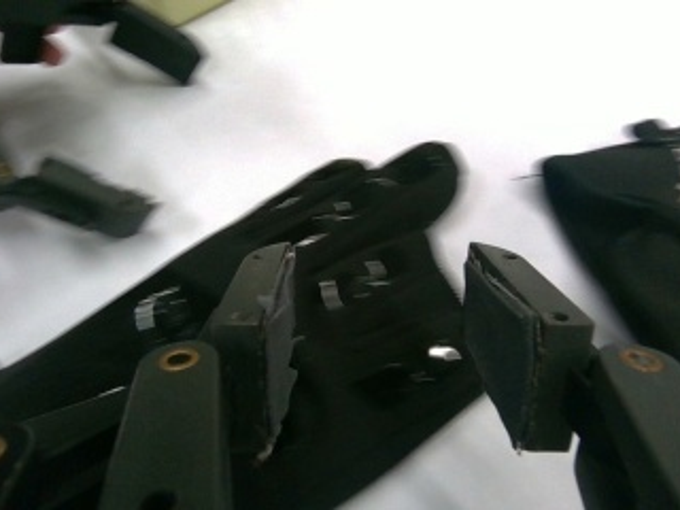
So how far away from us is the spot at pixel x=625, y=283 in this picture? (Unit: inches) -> 5.5 inches
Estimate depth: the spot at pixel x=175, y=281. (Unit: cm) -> 15.2 centimetres
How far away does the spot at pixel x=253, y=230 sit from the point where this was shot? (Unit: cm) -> 16.9 centimetres
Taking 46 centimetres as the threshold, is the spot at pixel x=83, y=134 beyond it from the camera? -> no
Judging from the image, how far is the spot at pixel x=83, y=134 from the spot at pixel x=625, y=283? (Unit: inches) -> 9.0 inches
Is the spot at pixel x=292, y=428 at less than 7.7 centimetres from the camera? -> no
